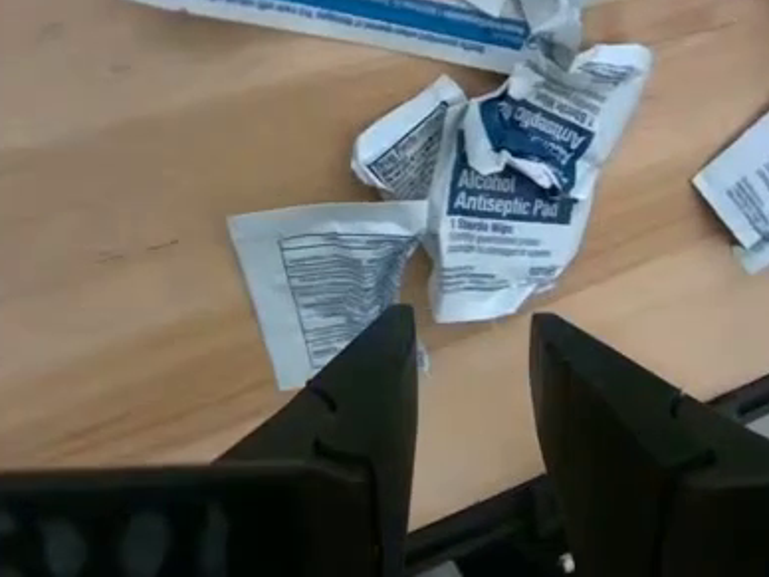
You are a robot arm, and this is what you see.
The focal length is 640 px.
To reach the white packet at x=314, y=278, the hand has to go left.
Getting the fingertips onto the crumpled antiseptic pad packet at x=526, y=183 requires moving 1 cm to the right, 1 cm up and 5 cm forward.
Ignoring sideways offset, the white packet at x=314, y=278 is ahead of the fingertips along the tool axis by 4 cm.
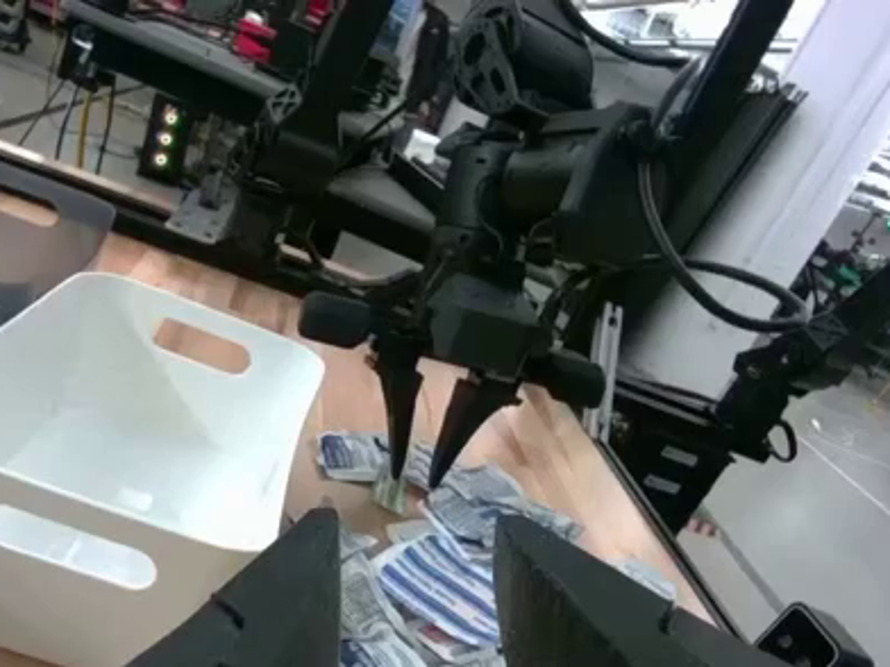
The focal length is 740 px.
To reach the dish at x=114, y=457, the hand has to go left.
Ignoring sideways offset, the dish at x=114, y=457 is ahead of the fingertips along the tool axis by 27 cm.
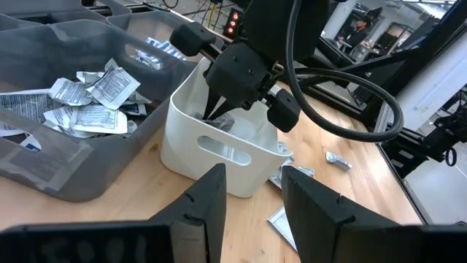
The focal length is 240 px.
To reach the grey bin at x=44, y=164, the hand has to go left.
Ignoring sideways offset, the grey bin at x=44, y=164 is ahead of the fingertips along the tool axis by 6 cm.
